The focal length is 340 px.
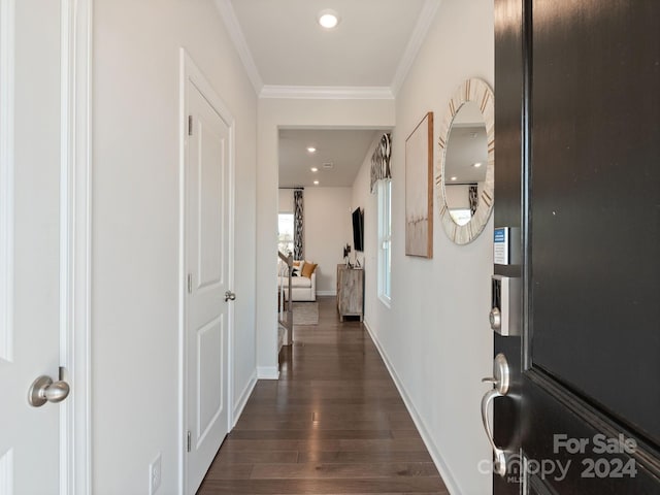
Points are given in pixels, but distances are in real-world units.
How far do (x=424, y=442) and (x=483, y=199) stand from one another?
1588 millimetres

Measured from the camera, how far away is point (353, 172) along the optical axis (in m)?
6.64

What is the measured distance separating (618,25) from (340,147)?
183 inches

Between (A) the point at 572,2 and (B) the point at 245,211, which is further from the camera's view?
(B) the point at 245,211

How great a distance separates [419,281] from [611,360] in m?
1.92

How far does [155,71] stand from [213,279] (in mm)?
1080

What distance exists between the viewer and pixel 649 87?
411 mm

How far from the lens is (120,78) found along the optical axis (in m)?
1.04

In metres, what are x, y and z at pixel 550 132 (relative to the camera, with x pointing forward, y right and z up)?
(0.59, 0.38, 0.20)

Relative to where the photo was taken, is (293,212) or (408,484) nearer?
(408,484)

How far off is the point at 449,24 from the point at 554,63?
4.96ft

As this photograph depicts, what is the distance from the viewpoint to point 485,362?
1387 mm

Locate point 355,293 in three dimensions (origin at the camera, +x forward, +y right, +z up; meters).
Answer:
(5.55, 0.41, -0.75)

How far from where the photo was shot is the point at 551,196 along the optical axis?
592 mm

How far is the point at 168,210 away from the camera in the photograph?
1.38m

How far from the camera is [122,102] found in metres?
1.05

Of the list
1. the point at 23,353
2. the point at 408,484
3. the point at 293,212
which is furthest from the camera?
the point at 293,212

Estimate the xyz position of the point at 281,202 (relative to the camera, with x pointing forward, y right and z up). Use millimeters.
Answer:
(8453, -1220, 1117)

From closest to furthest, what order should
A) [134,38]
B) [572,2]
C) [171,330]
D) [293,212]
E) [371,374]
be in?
[572,2] < [134,38] < [171,330] < [371,374] < [293,212]

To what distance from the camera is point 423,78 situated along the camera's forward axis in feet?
7.42

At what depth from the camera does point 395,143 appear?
319 centimetres

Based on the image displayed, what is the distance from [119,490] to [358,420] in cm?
167

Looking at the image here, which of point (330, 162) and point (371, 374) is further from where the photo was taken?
point (330, 162)
